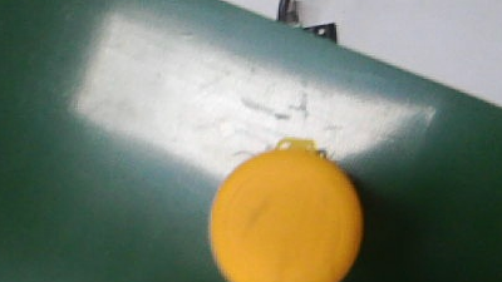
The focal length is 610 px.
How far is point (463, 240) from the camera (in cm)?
20.2
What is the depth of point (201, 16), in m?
0.22
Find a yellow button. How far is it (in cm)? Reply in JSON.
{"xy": [285, 221], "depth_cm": 13.9}
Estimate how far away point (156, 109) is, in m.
0.23
